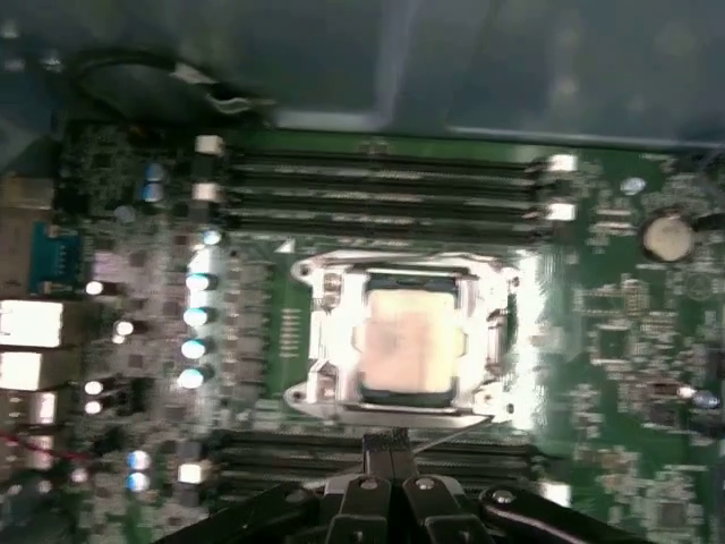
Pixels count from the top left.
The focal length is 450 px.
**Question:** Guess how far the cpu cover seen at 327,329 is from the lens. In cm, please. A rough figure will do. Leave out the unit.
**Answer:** 19

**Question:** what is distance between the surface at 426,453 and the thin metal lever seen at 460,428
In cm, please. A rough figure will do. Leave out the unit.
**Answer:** 2

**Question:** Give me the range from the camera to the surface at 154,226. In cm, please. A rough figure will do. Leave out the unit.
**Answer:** 20

